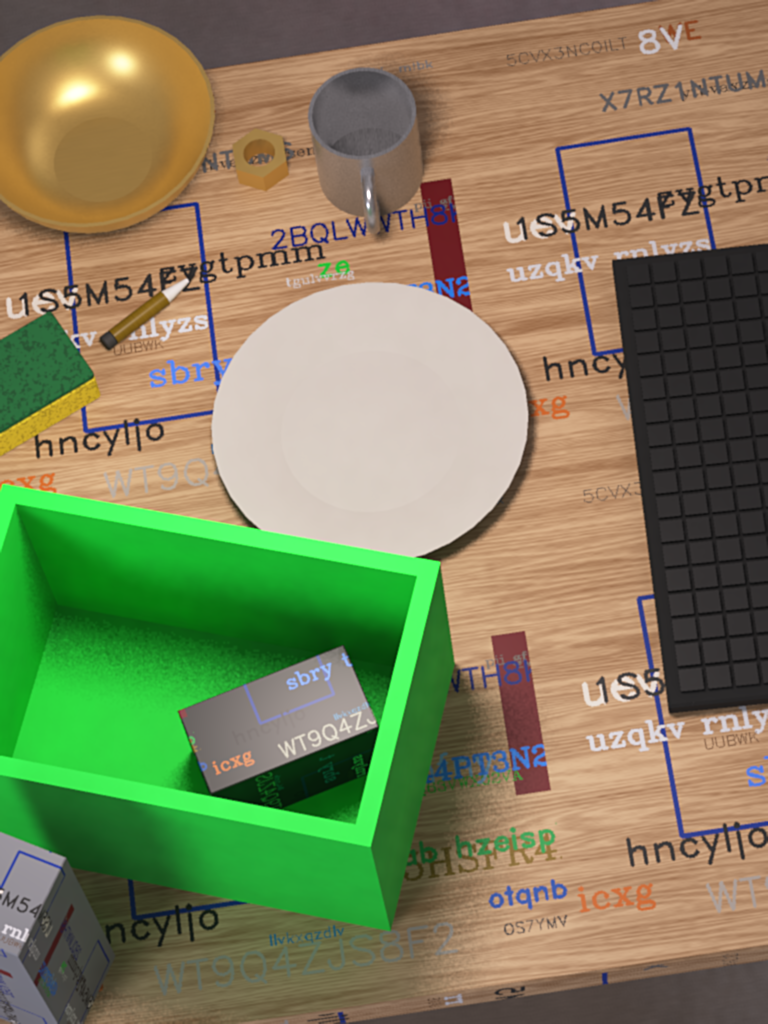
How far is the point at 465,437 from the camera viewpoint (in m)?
2.29

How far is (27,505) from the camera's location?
2108mm

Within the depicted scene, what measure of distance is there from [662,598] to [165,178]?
51.2 centimetres

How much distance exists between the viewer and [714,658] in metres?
2.19

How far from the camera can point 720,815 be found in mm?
2156

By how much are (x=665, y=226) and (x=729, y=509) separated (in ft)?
0.81

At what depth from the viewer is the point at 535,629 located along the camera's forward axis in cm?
222.6

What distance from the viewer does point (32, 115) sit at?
2.42 m

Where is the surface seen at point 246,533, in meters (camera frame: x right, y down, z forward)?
(-0.091, 0.014, 2.086)

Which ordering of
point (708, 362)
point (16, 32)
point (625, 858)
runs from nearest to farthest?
point (625, 858) < point (708, 362) < point (16, 32)

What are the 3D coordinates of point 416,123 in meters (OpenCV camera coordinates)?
(0.024, -0.285, 2.328)

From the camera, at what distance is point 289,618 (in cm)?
218.1

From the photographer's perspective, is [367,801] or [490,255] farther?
[490,255]

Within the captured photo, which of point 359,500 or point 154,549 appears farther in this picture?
point 359,500

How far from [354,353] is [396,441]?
8.0 centimetres

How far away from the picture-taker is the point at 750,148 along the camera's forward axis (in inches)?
93.77

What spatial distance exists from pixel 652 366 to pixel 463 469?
157 millimetres
